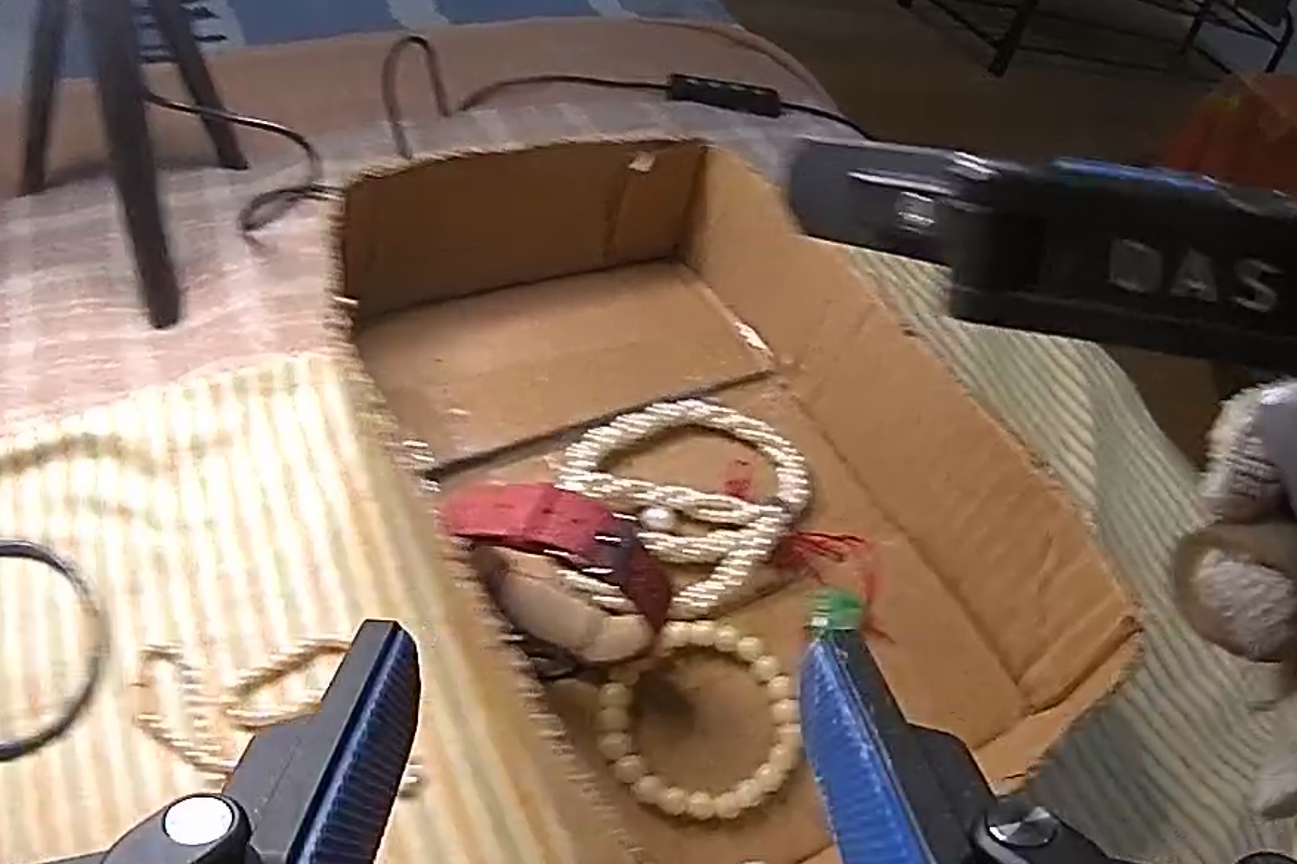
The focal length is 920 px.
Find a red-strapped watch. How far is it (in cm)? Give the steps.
Location: (545, 519)
Endpoints: (463, 488), (671, 586)
Apparent span = √((671 − 463)² + (586 − 488)²) = 230 px
True span ≈ 6.1 cm
Distance = focal length × true span / apparent span = 920 × 6.1 / 230 = 24.4 cm
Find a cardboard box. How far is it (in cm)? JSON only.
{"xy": [538, 293], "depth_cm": 36.5}
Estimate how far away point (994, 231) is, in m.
0.103
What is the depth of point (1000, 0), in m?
2.022
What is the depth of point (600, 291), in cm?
37.2
